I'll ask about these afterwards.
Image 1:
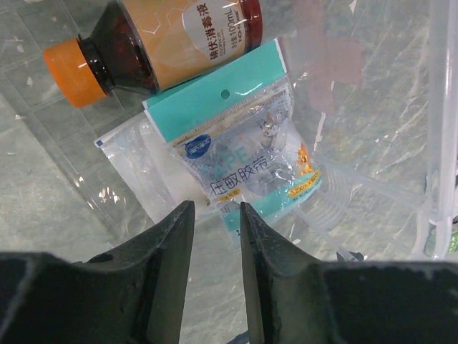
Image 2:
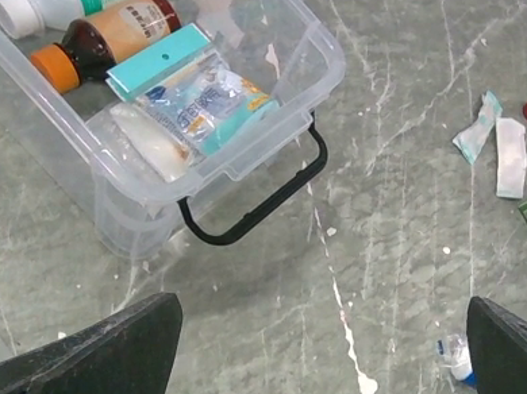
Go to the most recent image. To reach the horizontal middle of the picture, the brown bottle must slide right.
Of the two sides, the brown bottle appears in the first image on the left.
